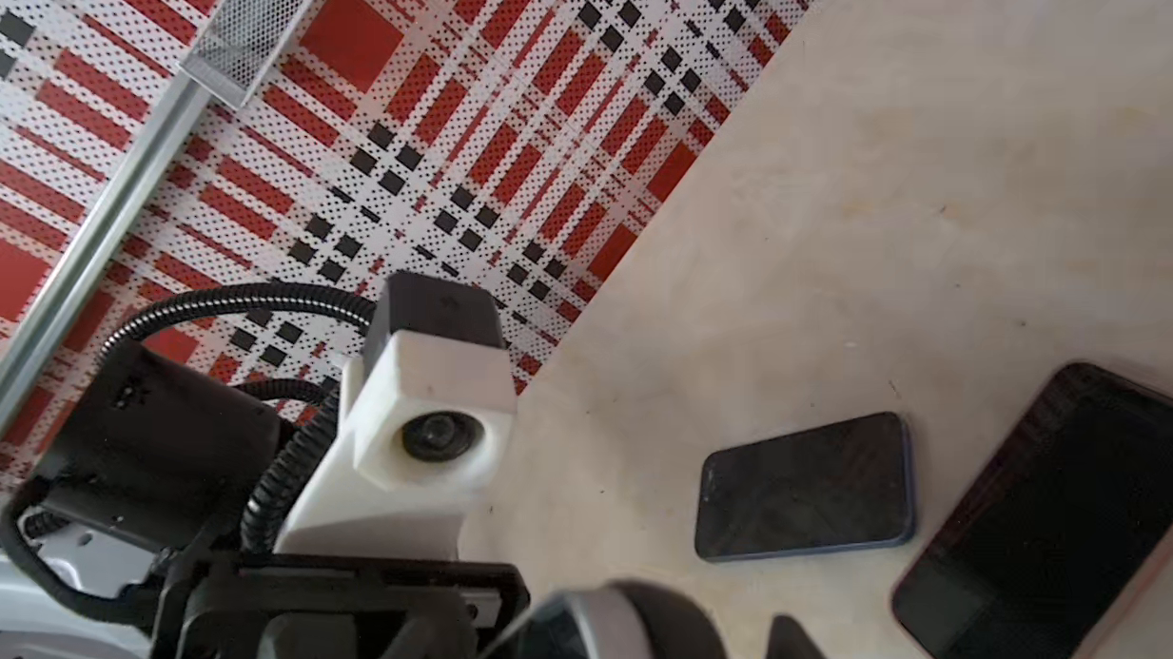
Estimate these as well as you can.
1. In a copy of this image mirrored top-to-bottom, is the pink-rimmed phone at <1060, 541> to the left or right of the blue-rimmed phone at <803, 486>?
right
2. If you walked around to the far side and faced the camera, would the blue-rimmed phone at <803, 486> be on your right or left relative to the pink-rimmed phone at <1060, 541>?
right
